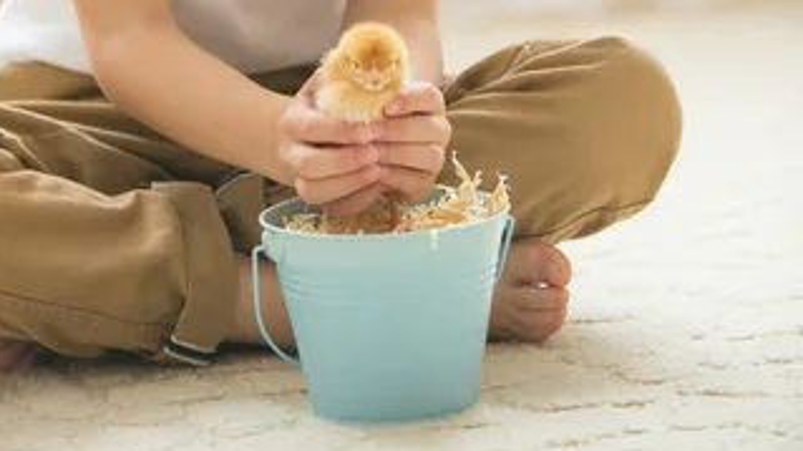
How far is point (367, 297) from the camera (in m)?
1.603
